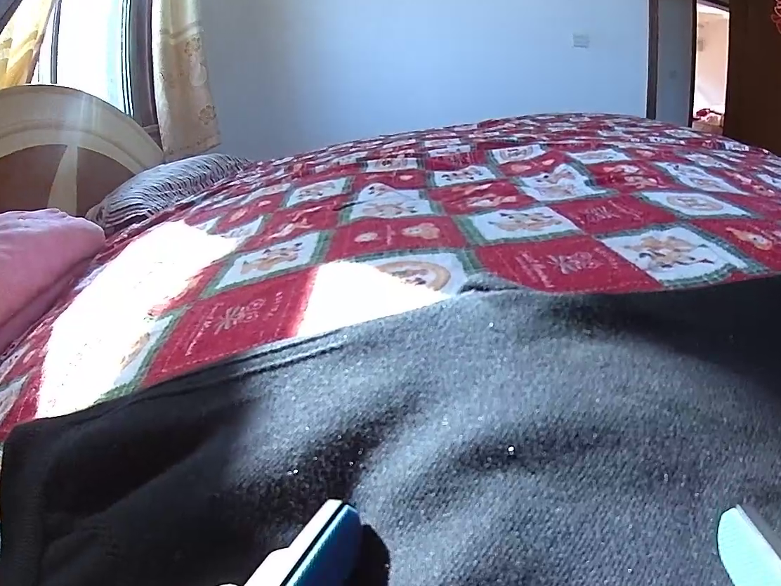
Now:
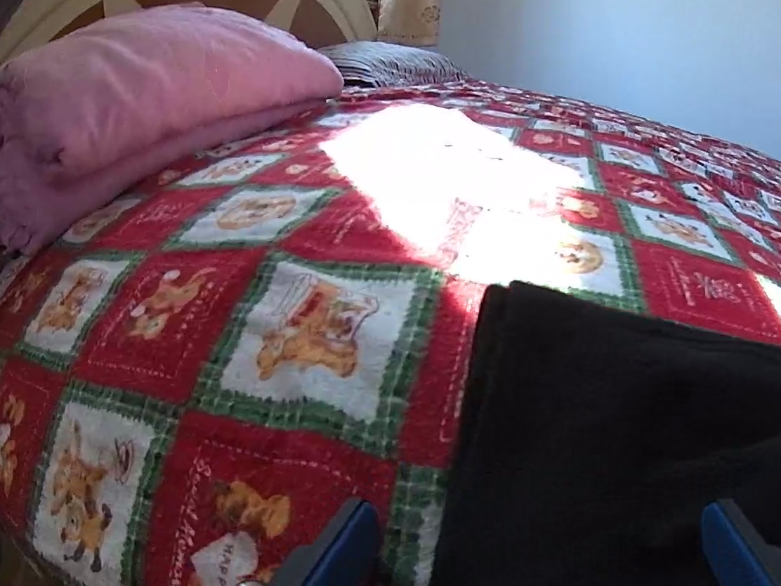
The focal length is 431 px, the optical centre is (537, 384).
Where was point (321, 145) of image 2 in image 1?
[57, 319]
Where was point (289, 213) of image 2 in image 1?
[7, 405]
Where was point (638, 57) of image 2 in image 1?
[419, 73]
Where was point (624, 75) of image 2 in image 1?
[411, 97]
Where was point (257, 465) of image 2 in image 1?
out of view
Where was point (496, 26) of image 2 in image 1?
[279, 99]
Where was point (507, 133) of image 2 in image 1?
[206, 226]
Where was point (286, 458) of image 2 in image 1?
out of view
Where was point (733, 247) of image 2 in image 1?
[331, 244]
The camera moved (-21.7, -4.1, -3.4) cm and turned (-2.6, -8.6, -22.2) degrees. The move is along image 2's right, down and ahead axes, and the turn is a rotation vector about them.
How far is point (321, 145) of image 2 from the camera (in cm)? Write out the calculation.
Same point in image 1: (57, 319)
Lens distortion: too large to triangulate
Estimated depth ≈ 33.3 cm
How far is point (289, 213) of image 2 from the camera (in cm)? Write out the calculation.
Same point in image 1: (7, 405)
Lens distortion: too large to triangulate
Estimated depth ≈ 21.5 cm
